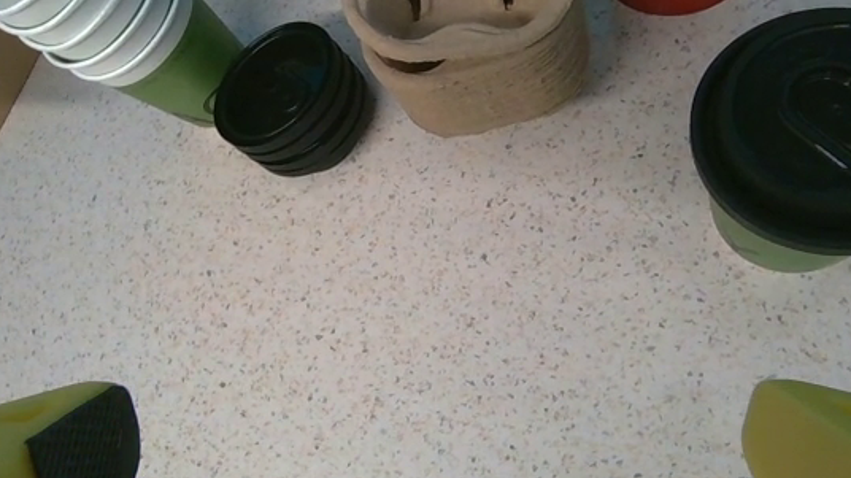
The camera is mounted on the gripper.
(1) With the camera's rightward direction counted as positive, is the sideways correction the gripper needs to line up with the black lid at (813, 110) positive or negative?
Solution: positive
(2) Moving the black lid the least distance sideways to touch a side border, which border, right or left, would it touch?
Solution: right
